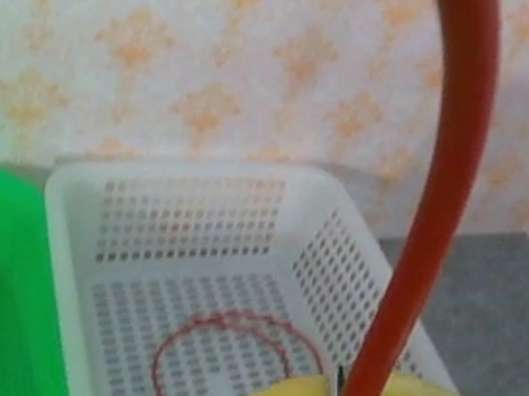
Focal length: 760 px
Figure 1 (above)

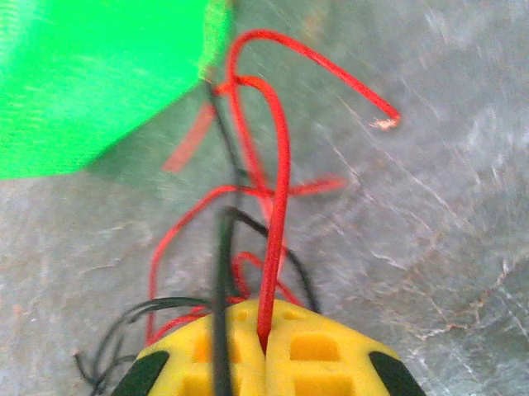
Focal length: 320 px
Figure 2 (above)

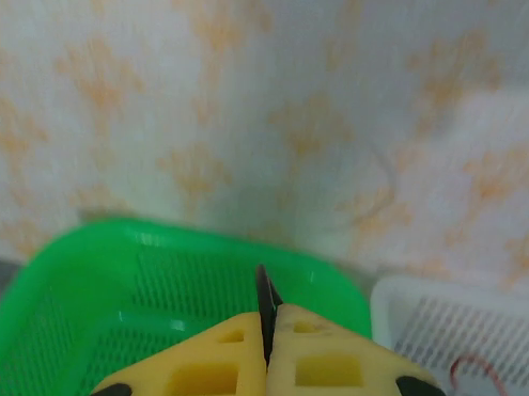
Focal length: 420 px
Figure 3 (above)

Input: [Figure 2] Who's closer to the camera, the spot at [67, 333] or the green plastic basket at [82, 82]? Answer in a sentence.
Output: The closer one is the green plastic basket at [82, 82].
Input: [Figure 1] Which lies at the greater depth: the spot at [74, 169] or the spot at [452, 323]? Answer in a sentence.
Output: The more distant is the spot at [452, 323].
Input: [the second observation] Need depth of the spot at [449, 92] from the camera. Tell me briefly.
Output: Estimated at 114 mm.
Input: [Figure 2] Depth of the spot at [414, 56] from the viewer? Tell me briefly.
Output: Depth: 122 mm.
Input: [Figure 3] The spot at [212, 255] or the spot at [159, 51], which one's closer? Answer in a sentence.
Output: That would be the spot at [159, 51].
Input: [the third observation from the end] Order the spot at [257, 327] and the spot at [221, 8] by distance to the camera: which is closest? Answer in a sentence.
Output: The closer one is the spot at [221, 8].
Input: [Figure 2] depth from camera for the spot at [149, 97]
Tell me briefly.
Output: 176 mm.
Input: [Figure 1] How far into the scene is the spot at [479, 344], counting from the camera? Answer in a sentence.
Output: It's roughly 756 mm from the lens.
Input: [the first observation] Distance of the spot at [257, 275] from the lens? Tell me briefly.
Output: 733 mm from the camera.
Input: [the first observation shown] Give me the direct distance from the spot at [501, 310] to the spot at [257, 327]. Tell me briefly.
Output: About 282 mm.
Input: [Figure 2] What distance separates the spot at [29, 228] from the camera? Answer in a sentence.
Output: It's 317 mm away.
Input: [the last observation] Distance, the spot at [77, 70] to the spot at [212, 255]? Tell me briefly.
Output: Roughly 173 mm in a straight line.
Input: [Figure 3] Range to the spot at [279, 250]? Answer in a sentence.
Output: I'd say 361 mm.
